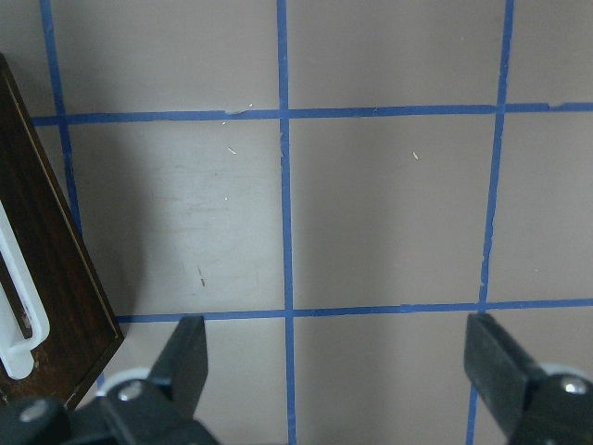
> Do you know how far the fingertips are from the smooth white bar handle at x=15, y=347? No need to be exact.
30 centimetres
